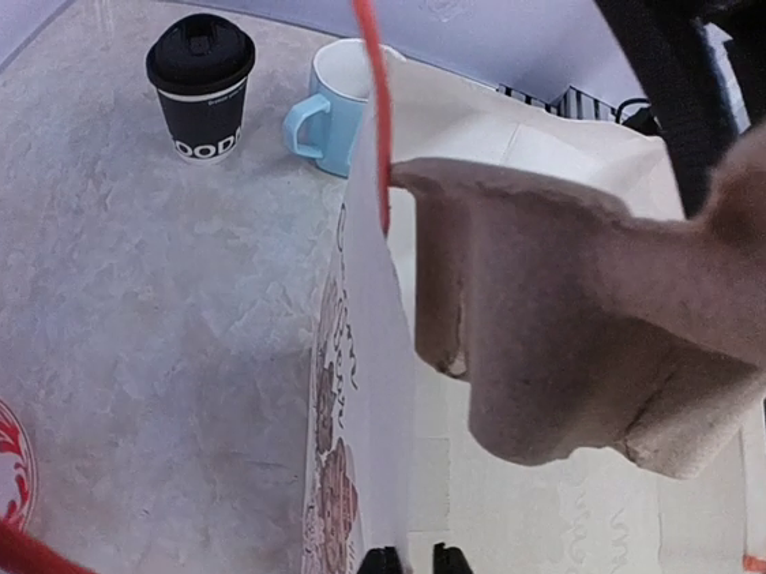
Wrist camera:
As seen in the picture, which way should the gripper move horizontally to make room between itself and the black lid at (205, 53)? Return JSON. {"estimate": "right"}
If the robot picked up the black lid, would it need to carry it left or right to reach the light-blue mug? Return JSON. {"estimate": "right"}
